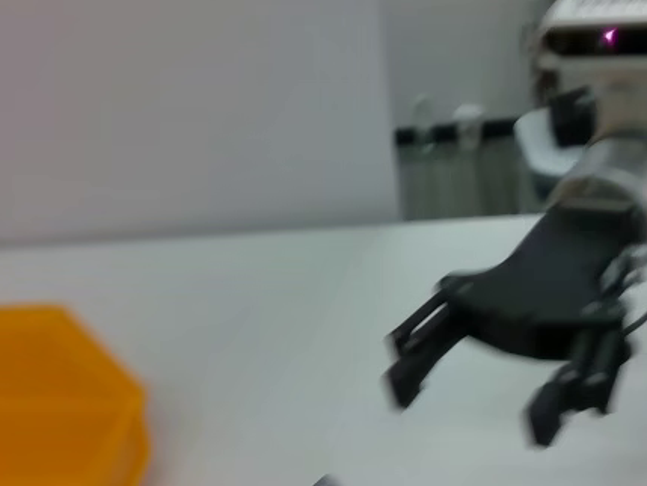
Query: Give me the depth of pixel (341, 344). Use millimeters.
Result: 630
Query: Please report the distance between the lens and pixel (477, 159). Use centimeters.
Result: 255.1
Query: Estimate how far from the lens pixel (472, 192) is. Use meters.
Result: 2.385
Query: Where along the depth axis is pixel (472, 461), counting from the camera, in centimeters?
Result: 51.1
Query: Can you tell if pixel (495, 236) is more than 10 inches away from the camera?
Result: Yes.
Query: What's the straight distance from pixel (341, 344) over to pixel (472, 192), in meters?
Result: 1.805
